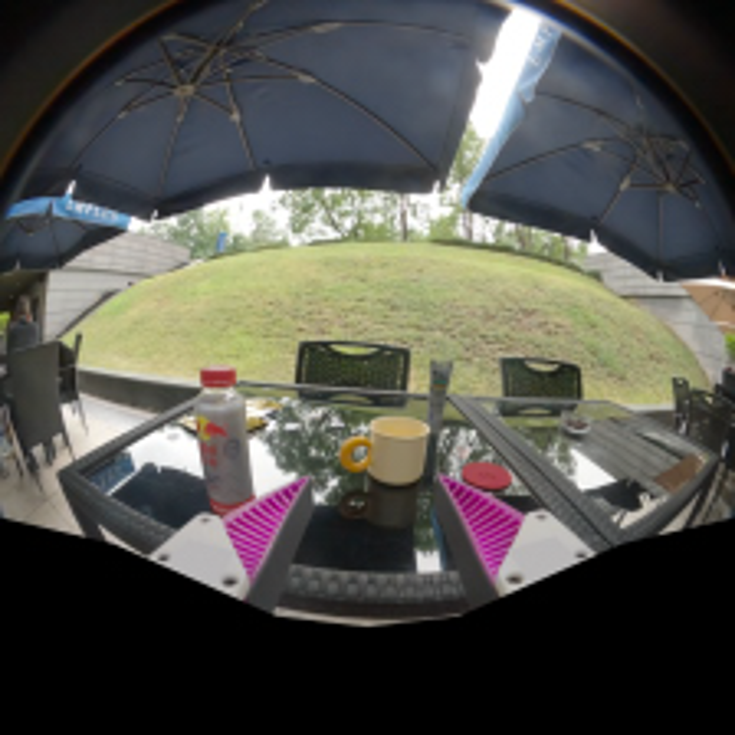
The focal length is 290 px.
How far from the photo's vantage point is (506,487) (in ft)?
1.250

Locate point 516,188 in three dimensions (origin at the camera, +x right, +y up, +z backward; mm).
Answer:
(1083, 1297, -1570)

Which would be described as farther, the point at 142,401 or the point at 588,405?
the point at 142,401

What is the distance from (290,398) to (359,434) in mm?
312

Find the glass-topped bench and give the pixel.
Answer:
(149, 493)

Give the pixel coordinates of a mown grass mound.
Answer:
[362, 313]

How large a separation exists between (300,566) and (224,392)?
0.195 meters

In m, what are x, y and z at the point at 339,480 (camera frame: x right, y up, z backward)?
(-0.042, -0.170, -0.405)

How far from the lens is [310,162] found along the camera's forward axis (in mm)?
1619

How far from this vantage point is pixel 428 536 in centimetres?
28.4

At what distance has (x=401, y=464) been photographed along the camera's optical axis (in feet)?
1.256

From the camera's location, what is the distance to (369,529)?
295 millimetres

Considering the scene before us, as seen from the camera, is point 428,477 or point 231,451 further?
point 428,477

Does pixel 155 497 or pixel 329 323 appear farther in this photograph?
pixel 329 323

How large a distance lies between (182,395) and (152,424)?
2307 mm

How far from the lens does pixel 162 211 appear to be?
1.791 m

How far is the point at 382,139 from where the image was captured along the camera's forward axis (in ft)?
4.521

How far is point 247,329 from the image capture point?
371.2 cm

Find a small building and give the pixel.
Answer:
(100, 280)

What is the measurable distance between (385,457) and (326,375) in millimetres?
812
